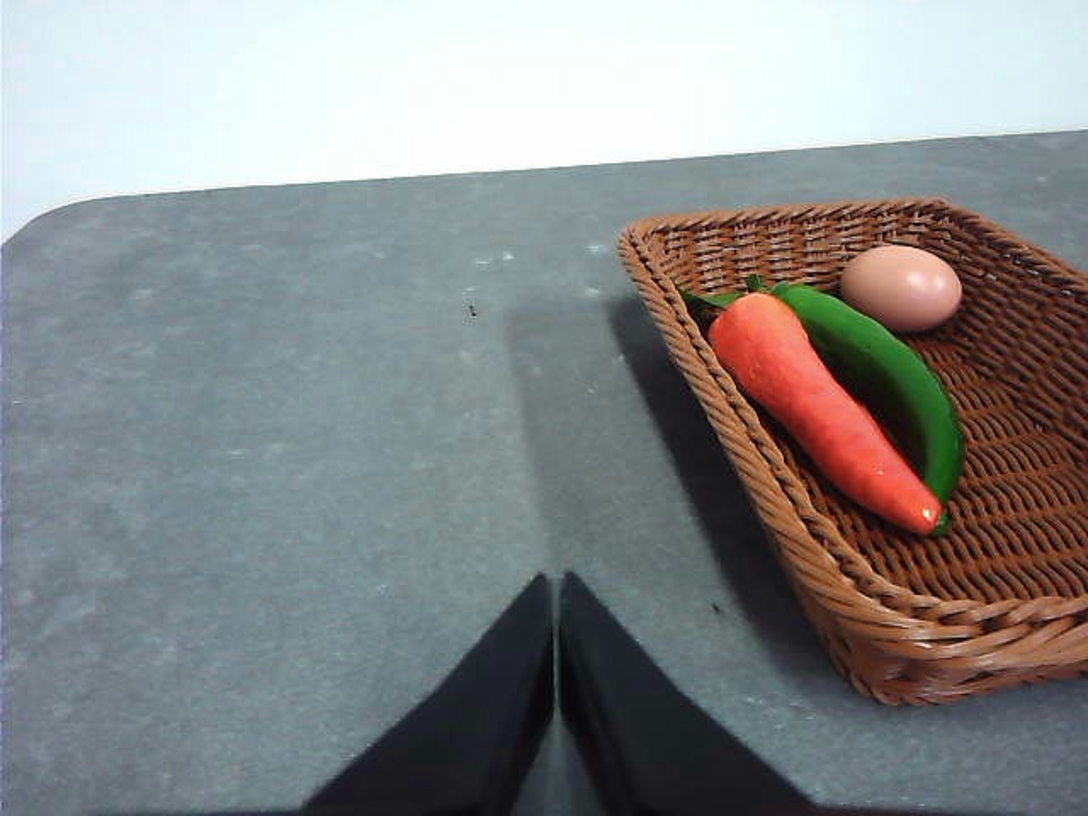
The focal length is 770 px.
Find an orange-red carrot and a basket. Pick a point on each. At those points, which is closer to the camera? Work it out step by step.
Orange-red carrot: pixel (760, 344), depth ≈ 33.7 cm
Basket: pixel (973, 611), depth ≈ 18.7 cm
Compare the depths: 18.7 < 33.7
Closer: basket
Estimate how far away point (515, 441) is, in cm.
36.4
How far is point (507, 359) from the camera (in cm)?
42.9
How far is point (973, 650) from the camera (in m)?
0.18
